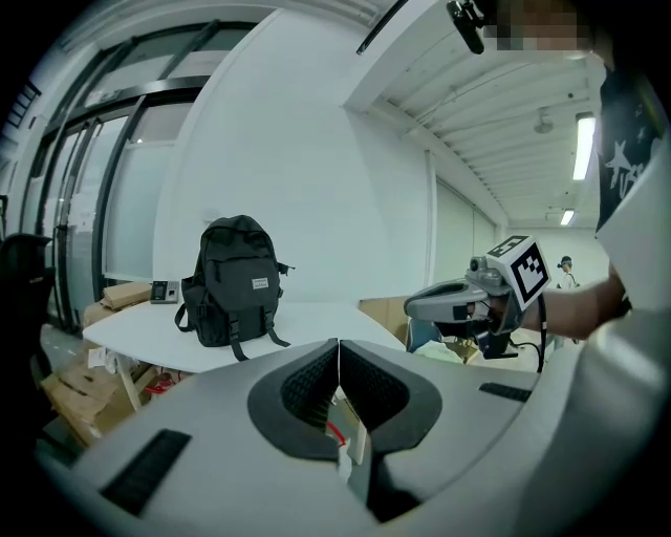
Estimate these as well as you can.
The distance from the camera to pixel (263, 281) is 49 centimeters.
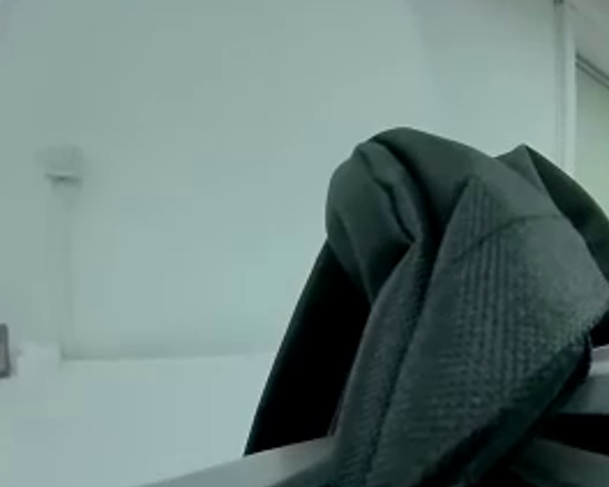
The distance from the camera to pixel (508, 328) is 7 centimeters.
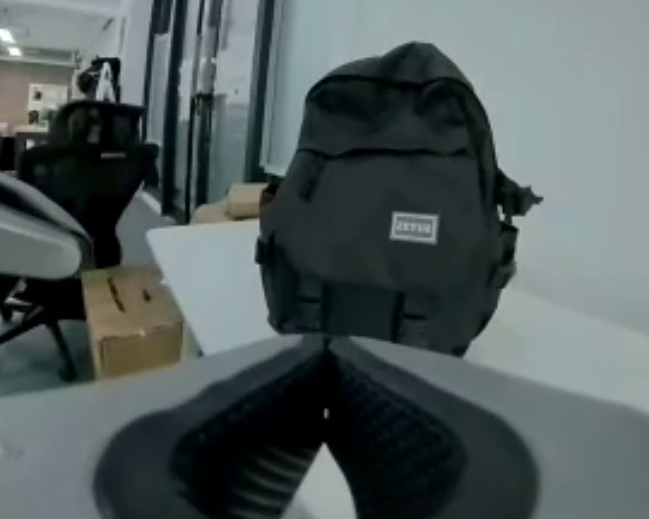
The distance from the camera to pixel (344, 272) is 41 centimeters.
